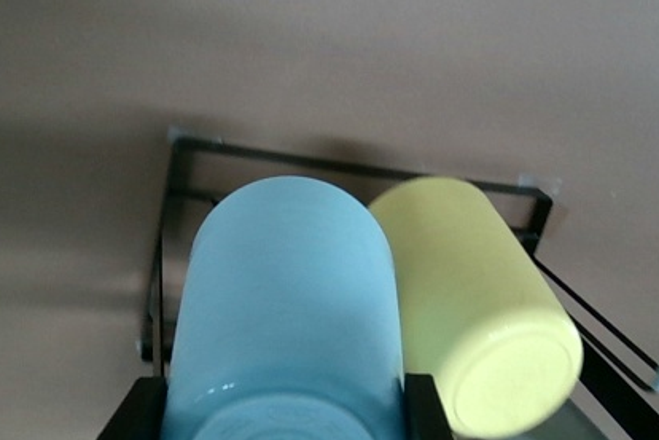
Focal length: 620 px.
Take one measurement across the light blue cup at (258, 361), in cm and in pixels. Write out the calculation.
Real size ≈ 5.6 cm
Endpoints: (172, 361), (400, 361)
Apparent size = 400 - 172 = 228 px
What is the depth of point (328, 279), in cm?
16.1
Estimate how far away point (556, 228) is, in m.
0.406
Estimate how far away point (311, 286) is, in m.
0.156
